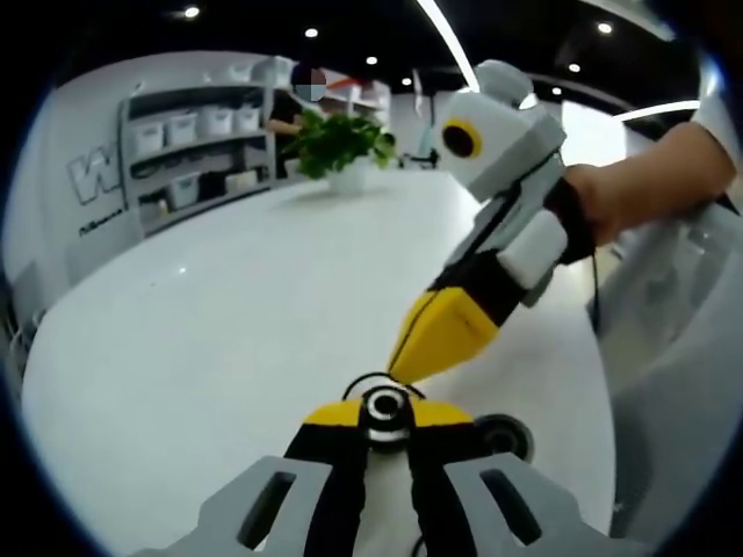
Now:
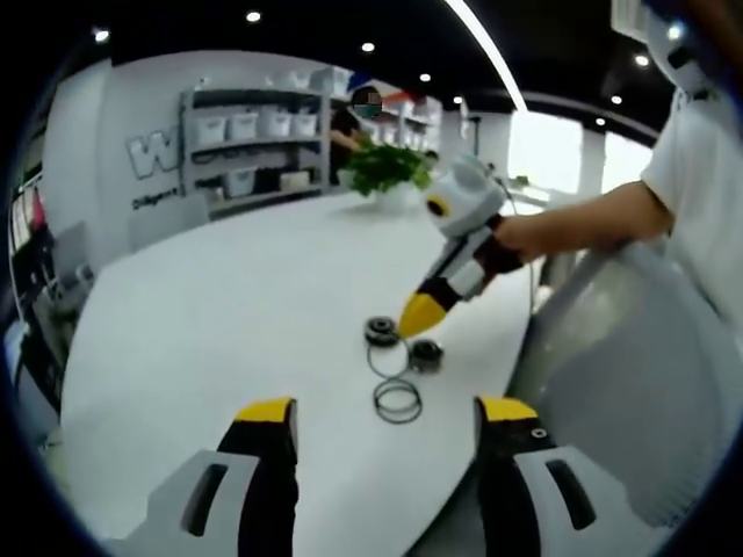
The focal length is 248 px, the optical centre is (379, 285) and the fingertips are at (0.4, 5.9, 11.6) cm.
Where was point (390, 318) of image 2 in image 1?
[393, 381]
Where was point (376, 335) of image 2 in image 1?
[380, 437]
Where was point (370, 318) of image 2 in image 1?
[363, 391]
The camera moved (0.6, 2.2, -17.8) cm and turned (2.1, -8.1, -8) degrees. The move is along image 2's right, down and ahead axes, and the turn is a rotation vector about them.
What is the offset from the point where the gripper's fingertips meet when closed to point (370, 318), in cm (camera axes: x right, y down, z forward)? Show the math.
Match in image 1: (363, 391)
Lens distortion: small
With the camera's turn undone = (363, 391) rotated by (-2.1, 8.1, 8) degrees = (383, 401)
Parallax in y = 401 − 318 = 83 px
Pixels from centre = 401 − 285 = 116 px
Depth = (focal length × move down − pixels from centre × move ahead) ÷ parallax = (248 × 2.2 − 116 × (-17.8)) ÷ 83 = (545.6 − (-2064.8)) ÷ 83 = 2610.4 ÷ 83 = 31.5 cm
Right of the camera = (x − centre x) × depth ÷ focal length = (370 − 379) × 31.5 ÷ 248 = -1.1 cm
Down from the camera = (y − centre y) × depth ÷ focal length = (318 − 285) × 31.5 ÷ 248 = 4.2 cm
From the fingertips = (right, down, depth) − fingertips = (-1.1, 4.2, 31.5) − (0.4, 5.9, 11.6) = (-1.5, -1.7, 19.9) cm
Is that point where the fingertips would close? no
